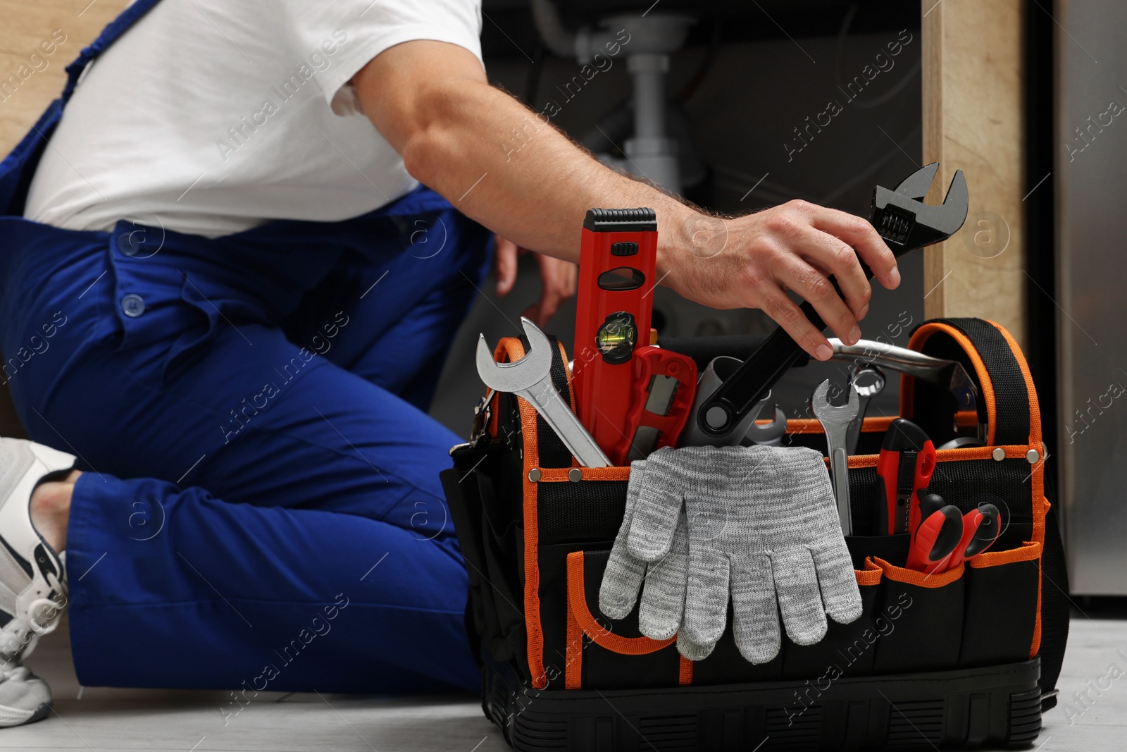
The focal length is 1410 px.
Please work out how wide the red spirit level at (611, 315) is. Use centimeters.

4.8 centimeters

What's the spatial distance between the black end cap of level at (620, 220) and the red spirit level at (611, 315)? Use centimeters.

6.9 centimeters

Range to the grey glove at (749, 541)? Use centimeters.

98.7 centimeters

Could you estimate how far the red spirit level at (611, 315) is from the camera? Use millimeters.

967 millimeters

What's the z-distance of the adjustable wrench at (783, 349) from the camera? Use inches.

38.7 inches

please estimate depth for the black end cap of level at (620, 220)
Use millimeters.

938 millimeters

